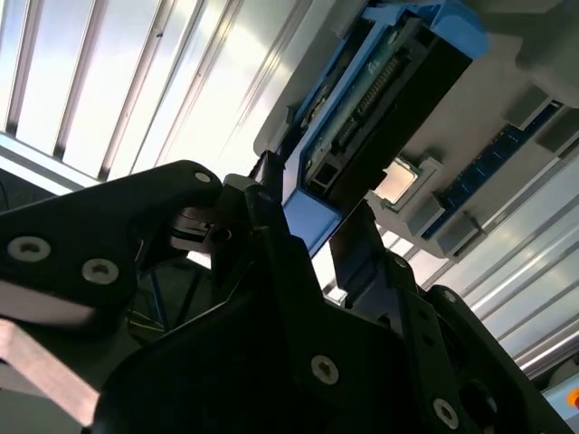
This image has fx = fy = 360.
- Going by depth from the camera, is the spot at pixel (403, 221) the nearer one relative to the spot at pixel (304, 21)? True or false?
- false
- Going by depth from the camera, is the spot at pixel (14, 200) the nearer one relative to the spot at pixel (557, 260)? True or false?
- false
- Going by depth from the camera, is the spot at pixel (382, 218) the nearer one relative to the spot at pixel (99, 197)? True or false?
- false
